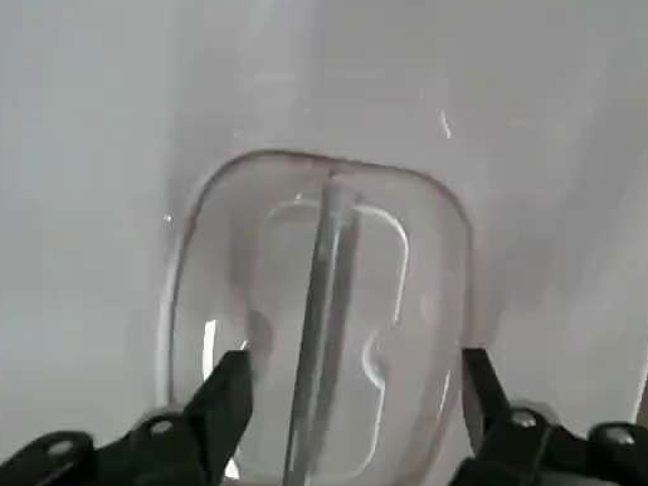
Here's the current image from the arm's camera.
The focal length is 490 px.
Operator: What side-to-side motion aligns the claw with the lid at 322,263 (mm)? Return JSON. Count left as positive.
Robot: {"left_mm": 12}
